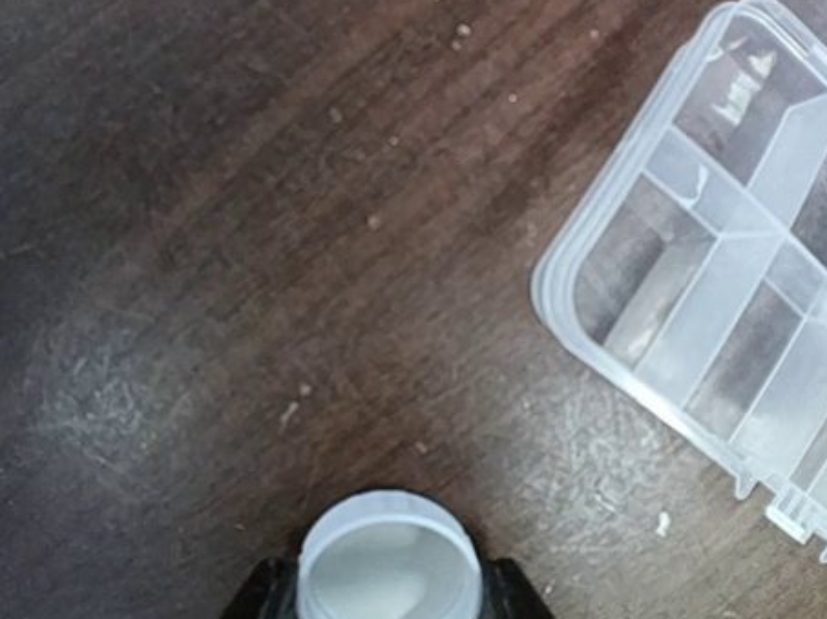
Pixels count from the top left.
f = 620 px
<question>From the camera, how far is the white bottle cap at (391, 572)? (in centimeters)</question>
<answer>9.0</answer>
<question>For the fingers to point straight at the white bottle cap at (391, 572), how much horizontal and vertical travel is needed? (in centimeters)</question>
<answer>right 0.0, up 0.5</answer>
